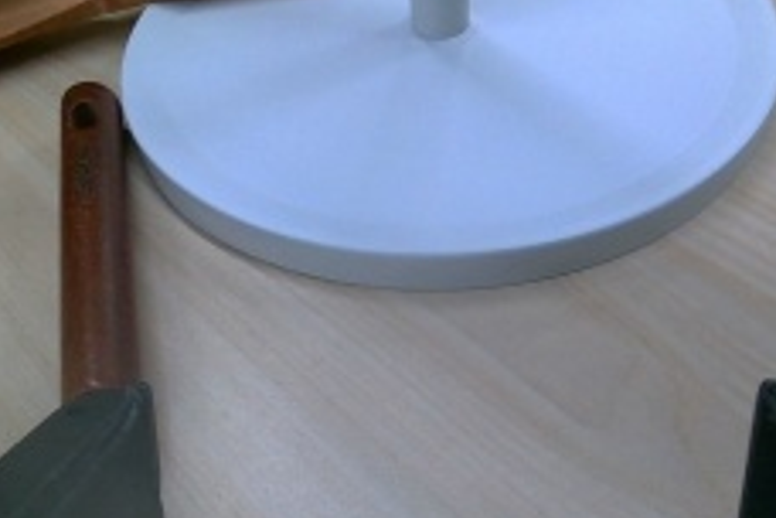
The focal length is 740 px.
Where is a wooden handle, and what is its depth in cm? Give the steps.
Location: (100, 318)
Edges: (62, 241), (127, 241)
Size in the image = 127 − 62 = 65 px
Physical size ≈ 1.6 cm
Distance = focal length × physical size ÷ size in the image = 740 × 1.6 ÷ 65 = 18.2 cm
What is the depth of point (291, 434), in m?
0.168
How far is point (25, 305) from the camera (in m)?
0.198
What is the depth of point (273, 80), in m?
0.230
